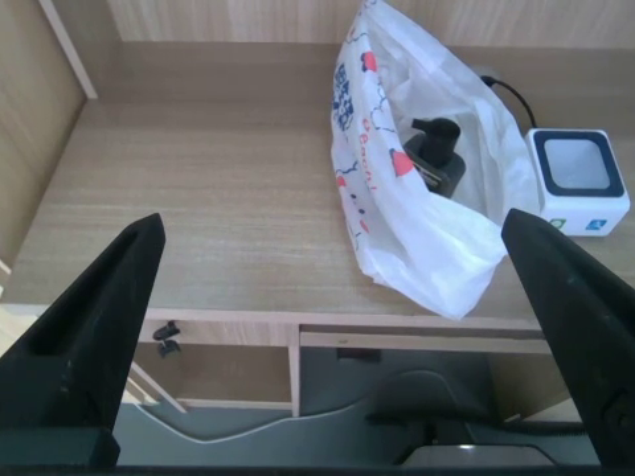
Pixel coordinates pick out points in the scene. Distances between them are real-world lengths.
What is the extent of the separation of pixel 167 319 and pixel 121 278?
397 millimetres

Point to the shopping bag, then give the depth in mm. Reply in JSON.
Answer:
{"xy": [423, 238], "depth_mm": 395}

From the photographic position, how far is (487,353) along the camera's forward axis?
1129 millimetres

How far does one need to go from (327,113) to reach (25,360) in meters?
0.574

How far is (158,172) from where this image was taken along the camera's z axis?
53.5 centimetres

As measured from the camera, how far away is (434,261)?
398 millimetres

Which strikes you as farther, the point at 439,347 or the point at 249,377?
the point at 249,377

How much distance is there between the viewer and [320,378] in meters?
1.083

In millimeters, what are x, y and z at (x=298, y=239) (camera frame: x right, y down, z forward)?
(-23, 3, 489)

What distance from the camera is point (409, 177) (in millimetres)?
384

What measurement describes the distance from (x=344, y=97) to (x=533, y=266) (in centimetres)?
41.6

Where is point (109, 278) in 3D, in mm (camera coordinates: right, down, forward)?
(-48, 9, 98)

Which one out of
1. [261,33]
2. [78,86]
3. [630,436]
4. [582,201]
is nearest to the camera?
[630,436]

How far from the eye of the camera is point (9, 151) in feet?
1.549

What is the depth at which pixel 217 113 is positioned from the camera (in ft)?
1.972

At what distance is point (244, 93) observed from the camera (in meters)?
0.628

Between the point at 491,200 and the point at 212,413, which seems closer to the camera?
the point at 491,200

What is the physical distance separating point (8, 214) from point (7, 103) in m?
0.122
